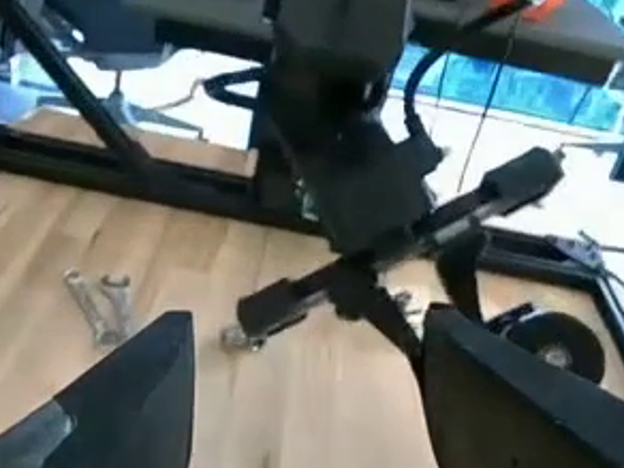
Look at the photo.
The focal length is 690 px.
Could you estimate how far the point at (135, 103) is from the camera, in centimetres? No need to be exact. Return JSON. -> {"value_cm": 242}
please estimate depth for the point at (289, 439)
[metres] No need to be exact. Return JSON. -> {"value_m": 0.52}
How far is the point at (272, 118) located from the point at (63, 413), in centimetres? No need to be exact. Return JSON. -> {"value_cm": 33}
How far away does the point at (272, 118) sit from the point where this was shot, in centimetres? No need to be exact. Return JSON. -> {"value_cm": 38}
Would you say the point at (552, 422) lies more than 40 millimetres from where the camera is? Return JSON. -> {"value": true}
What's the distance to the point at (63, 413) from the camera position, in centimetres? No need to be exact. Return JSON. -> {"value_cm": 7}
